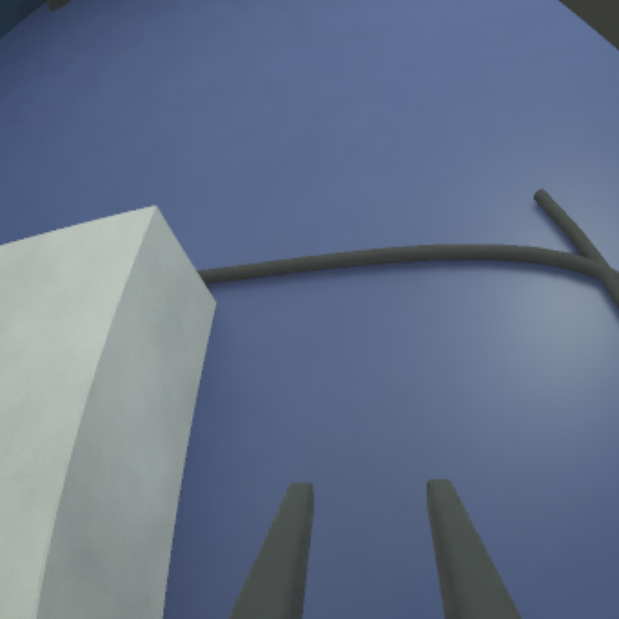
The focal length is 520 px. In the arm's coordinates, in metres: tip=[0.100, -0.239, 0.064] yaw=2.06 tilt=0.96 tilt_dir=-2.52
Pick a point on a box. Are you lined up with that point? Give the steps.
Box: pixel (24, 474)
Spot straight below the gripper: (403, 545)
Offset right in the image ≈ -0.099 m
Offset up in the image ≈ 0.003 m
Image right, in the arm's axes = (cos(yaw), sin(yaw)) = (cos(2.06), sin(2.06)) = (-0.470, 0.883)
Image up, in the arm's axes = (-sin(yaw), cos(yaw)) = (-0.883, -0.470)
Move = offset right · image right + offset up · image up = -0.099 · (-0.470, 0.883) + 0.003 · (-0.883, -0.470) = (0.044, -0.089) m
New position = tip + move = (0.100, -0.239) + (0.044, -0.089) = (0.144, -0.328) m
Distance to move = √(0.044² + (-0.089)²) = 0.099 m
Lined up (within 0.02 m)? 0.099 ≥ 0.02, so no
